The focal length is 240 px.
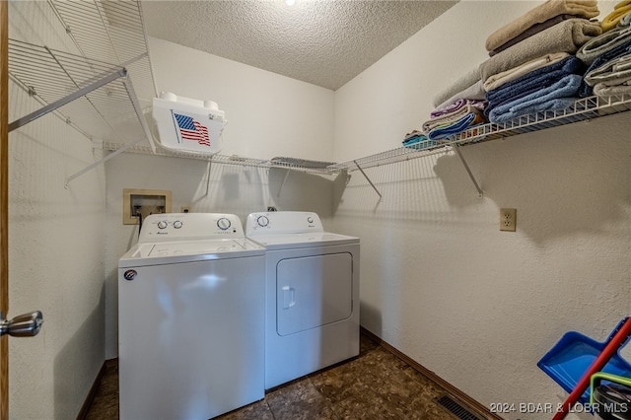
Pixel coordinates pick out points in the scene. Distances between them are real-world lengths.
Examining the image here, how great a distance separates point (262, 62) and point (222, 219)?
1444 millimetres

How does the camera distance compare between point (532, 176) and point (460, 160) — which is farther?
point (460, 160)

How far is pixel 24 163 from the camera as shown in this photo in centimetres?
81

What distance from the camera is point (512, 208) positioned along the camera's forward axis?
1.24 metres

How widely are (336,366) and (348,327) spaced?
0.92ft

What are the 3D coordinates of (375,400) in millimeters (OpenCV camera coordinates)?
(359, 1149, 1462)

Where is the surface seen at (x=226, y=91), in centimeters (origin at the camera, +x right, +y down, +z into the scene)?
(-78, -104, 212)

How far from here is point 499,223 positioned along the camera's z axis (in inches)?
50.8

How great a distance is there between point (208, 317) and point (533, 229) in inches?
66.0

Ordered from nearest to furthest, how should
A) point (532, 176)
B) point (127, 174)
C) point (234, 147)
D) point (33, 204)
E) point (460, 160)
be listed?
point (33, 204) < point (532, 176) < point (460, 160) < point (127, 174) < point (234, 147)

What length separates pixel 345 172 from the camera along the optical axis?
99.1 inches

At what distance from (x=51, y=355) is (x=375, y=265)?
6.39 ft

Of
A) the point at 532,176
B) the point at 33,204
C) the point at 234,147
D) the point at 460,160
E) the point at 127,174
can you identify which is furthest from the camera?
the point at 234,147

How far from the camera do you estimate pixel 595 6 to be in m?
0.91

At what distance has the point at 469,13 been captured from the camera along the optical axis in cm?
145

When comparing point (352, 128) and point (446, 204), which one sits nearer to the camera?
point (446, 204)

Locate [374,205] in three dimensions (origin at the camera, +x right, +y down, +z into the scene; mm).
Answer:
(520, -39, 2152)

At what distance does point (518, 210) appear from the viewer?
1221 mm

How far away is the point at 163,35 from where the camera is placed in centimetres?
185

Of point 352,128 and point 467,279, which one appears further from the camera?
point 352,128

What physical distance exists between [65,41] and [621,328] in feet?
8.04

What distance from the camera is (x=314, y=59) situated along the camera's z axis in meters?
2.12

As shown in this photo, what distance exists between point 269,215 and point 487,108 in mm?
1567
